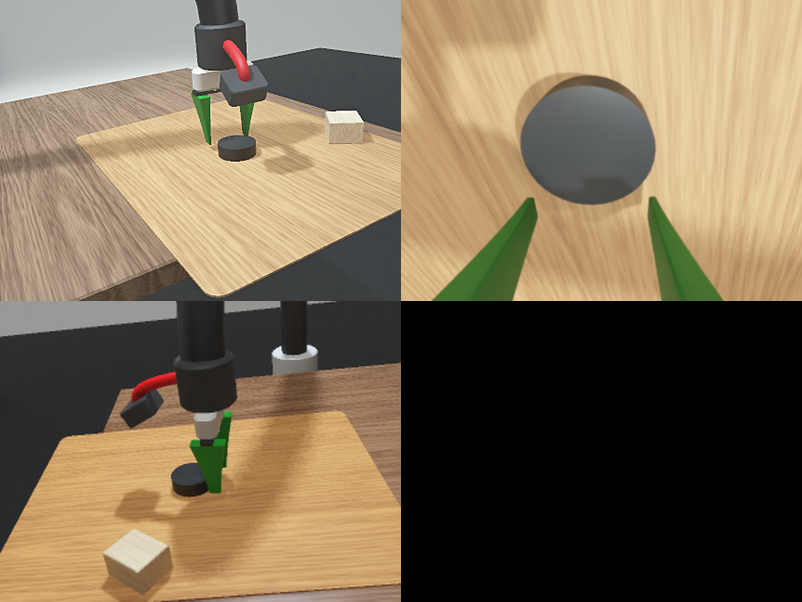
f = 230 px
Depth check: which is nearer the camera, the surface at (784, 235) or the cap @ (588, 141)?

The cap @ (588, 141) is nearer.

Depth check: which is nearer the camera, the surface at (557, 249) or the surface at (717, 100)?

The surface at (717, 100) is nearer.

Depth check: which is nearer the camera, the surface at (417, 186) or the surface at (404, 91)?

The surface at (404, 91) is nearer.

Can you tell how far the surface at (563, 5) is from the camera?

It's roughly 8.2 cm from the lens.

